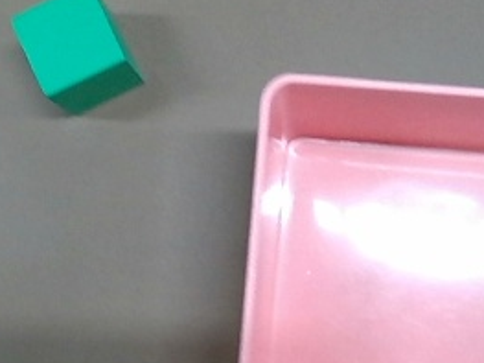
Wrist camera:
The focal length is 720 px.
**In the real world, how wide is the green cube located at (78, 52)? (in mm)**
50mm

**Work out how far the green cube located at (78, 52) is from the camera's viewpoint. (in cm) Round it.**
38cm

